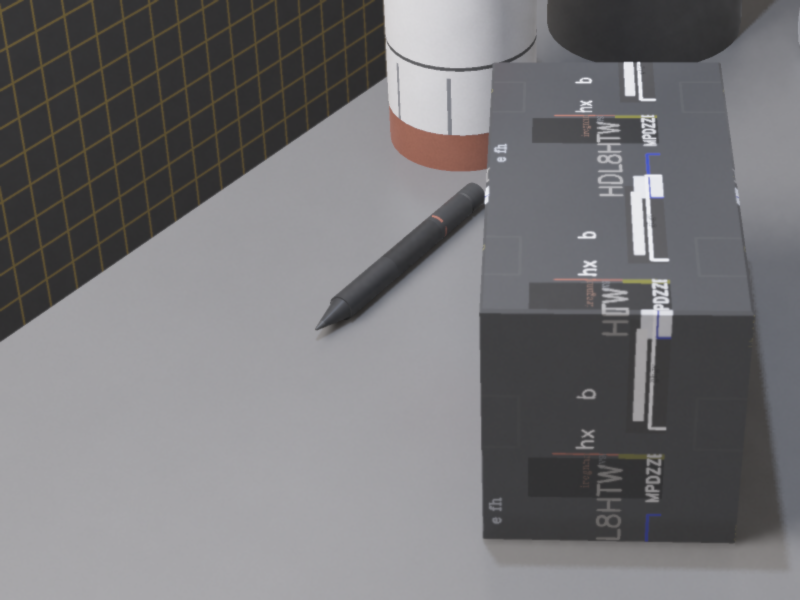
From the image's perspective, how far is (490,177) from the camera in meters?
0.549

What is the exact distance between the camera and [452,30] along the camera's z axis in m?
0.666

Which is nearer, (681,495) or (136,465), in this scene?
(681,495)

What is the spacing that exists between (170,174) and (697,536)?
74.3cm

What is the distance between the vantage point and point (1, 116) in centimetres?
109.4

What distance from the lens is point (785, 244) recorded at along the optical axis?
65.5 cm

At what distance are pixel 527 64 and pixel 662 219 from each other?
0.302ft

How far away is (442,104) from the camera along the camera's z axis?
684mm

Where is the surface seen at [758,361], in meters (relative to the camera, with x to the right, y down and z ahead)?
(0.110, 0.019, 0.605)

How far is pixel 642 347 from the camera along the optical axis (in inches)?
19.77

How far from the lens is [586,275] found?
20.05 inches

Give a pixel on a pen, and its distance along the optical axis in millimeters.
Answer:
[402, 255], 644 millimeters

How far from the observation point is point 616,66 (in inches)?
23.49

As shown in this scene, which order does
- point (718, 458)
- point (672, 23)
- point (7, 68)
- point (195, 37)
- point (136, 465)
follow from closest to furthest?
point (718, 458) < point (136, 465) < point (672, 23) < point (7, 68) < point (195, 37)

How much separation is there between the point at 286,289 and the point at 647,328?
0.177 m

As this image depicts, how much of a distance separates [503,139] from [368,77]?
81.8cm

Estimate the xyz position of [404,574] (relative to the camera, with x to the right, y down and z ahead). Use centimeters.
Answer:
(0.1, 7.4, 53.5)

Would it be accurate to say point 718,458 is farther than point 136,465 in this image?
No
